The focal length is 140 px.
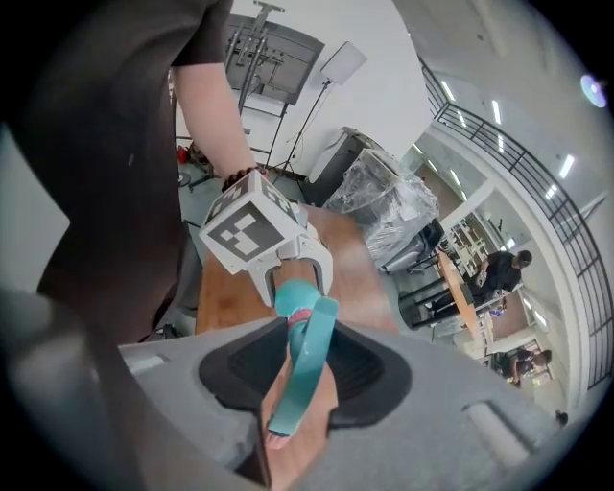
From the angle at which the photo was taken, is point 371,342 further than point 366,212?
No

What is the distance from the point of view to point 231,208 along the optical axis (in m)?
0.099

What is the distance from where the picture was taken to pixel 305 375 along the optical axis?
0.064 meters

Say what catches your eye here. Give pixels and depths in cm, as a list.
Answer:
- trigger (305, 369): 6.7 cm

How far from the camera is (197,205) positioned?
1.157 m

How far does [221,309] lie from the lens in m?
0.262

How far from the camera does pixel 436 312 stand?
1653 mm

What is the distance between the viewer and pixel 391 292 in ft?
5.271

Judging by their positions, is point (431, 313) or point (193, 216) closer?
point (193, 216)

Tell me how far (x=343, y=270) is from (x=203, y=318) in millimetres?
416

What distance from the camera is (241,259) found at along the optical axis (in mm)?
133

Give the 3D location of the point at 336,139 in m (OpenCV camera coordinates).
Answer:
(0.301, -1.168, 1.368)

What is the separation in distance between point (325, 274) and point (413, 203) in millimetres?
818

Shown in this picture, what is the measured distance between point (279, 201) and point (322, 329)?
0.338 feet

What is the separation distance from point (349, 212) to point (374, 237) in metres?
0.247

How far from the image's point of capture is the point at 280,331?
9.0 cm

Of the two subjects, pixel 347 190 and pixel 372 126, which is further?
pixel 372 126

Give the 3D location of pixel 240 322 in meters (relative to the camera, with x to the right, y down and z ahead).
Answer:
(-0.143, 0.161, 0.265)
